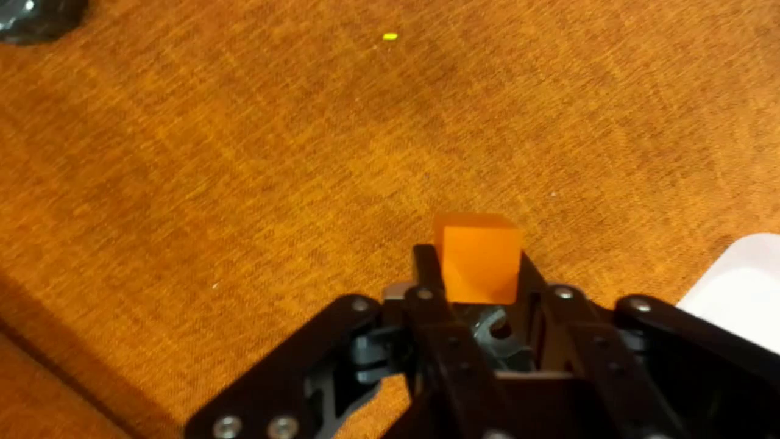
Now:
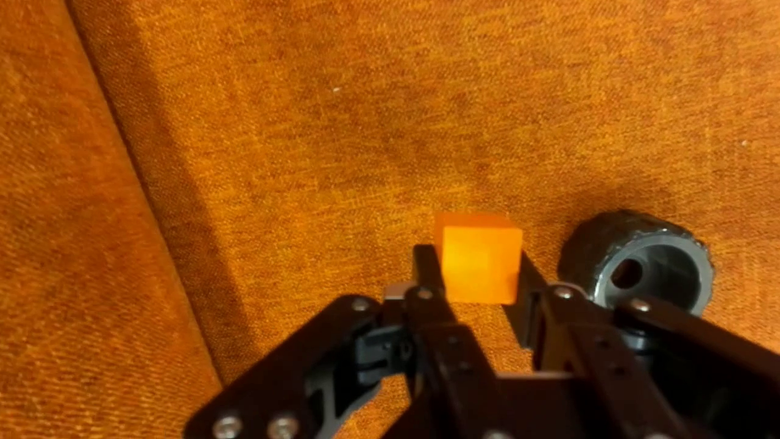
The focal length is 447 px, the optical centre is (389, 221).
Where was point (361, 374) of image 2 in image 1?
on the gripper
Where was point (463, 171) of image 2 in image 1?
hidden
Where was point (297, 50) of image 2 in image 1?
[166, 267]
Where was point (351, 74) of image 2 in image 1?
[218, 267]
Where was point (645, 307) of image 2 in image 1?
on the gripper
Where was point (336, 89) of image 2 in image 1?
[211, 282]
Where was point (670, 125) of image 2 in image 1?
[487, 203]
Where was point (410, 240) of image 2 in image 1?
hidden
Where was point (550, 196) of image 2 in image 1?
hidden
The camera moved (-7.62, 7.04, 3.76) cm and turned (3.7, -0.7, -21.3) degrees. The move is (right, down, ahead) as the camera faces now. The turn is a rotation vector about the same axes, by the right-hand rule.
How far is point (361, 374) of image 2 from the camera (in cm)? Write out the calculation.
Same point in image 1: it moves with the camera, so can't triangulate
Depth by eye ≈ 11.9 cm
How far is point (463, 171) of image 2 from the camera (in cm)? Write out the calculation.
Same point in image 1: hidden, so can't triangulate
Depth by eye ≈ 20.8 cm
